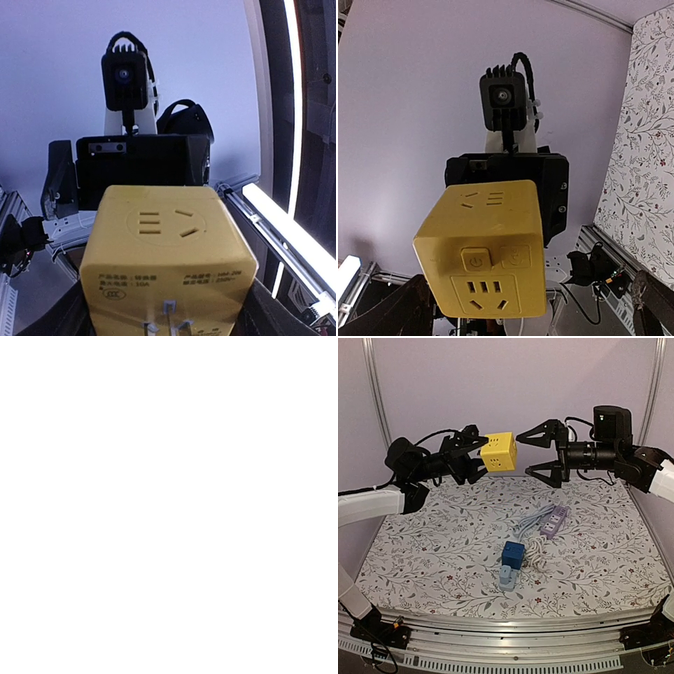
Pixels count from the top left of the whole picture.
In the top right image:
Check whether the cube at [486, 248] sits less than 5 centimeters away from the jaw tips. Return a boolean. true
